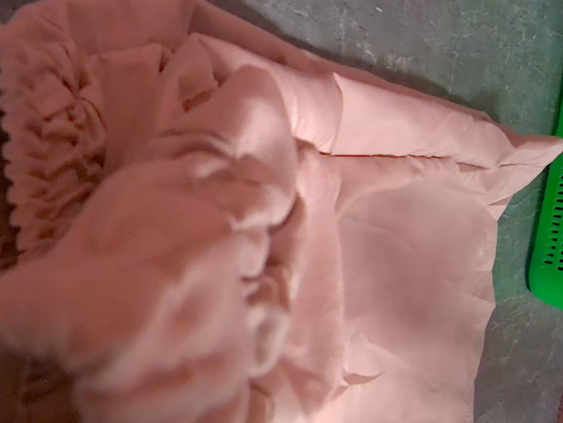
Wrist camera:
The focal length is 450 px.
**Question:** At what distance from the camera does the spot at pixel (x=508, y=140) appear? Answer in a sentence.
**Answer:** The camera is separated from the spot at pixel (x=508, y=140) by 42.4 cm.

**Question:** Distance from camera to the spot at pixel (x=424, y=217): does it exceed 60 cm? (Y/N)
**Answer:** N.

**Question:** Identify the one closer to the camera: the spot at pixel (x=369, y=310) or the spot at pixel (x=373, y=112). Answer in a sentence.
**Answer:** From the camera's viewpoint, the closer of the spot at pixel (x=369, y=310) and the spot at pixel (x=373, y=112) is the spot at pixel (x=373, y=112).

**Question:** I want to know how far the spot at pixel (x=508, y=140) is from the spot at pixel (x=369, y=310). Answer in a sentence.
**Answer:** A string stretched from the spot at pixel (x=508, y=140) to the spot at pixel (x=369, y=310) would measure 17.7 cm.

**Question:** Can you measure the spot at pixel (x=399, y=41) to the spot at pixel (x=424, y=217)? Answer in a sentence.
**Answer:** A string stretched from the spot at pixel (x=399, y=41) to the spot at pixel (x=424, y=217) would measure 12.1 cm.

